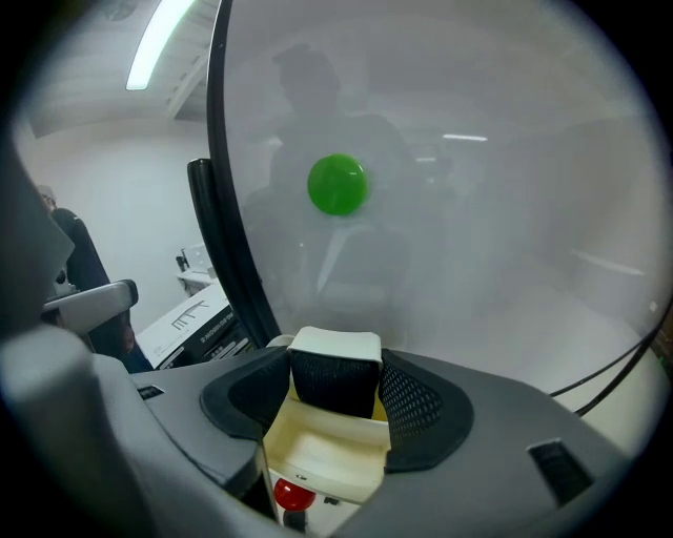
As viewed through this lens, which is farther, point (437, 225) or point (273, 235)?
point (273, 235)

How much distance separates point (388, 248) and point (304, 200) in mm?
58

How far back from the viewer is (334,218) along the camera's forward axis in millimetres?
89

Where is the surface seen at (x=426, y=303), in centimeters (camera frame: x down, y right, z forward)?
(2.4, 6.1, 9.8)

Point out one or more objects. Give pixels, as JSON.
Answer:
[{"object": "box", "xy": [315, 450]}]

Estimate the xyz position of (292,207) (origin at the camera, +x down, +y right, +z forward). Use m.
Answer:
(-0.038, -0.028, 0.095)

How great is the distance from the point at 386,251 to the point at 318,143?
74 mm

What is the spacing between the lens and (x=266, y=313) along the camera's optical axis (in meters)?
0.139

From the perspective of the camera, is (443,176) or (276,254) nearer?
(443,176)

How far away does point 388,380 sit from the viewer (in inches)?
2.84

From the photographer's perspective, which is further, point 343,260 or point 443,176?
point 343,260

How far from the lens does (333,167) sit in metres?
0.072

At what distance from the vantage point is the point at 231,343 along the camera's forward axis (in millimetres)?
491

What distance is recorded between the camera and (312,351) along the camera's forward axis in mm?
85

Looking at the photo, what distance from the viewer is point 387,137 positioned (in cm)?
6.3

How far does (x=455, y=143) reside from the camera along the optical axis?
0.054 metres

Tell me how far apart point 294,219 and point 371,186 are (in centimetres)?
5.1
